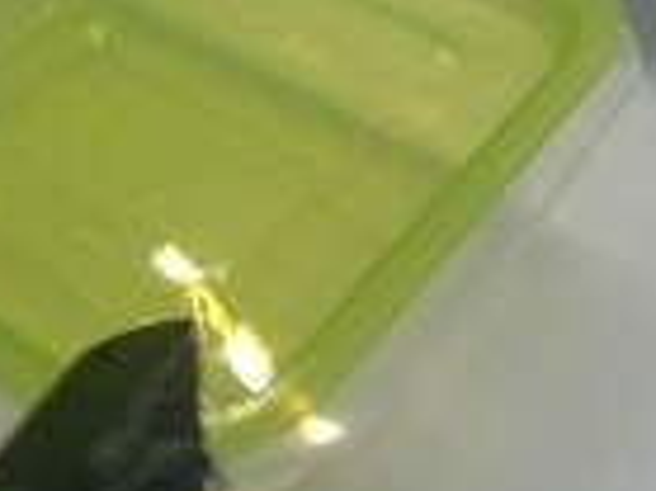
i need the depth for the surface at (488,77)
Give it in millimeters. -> Roughly 215 millimeters
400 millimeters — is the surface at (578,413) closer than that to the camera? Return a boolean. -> True
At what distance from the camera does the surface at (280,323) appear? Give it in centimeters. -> Roughly 18.8 centimeters
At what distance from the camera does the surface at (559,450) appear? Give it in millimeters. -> Roughly 168 millimeters
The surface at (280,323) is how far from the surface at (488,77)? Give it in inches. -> Roughly 2.8 inches
